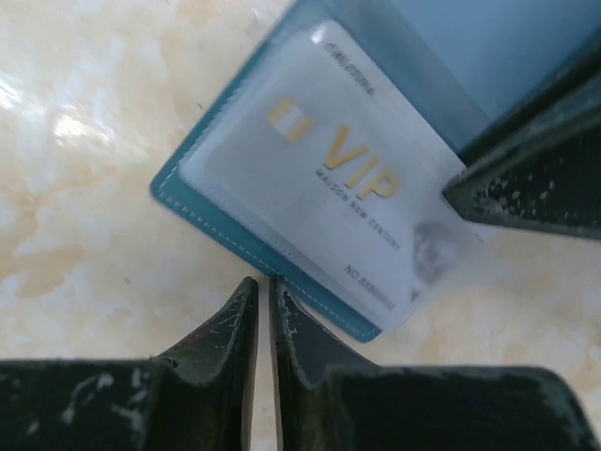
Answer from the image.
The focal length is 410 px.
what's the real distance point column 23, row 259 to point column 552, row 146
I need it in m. 0.158 meters
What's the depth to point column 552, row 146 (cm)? 9.0 centimeters
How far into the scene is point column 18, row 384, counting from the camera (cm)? 3.0 centimeters
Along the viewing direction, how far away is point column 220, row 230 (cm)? 13.7 centimeters
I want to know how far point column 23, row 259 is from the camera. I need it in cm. 13.3 centimeters
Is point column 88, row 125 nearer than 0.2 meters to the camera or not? yes
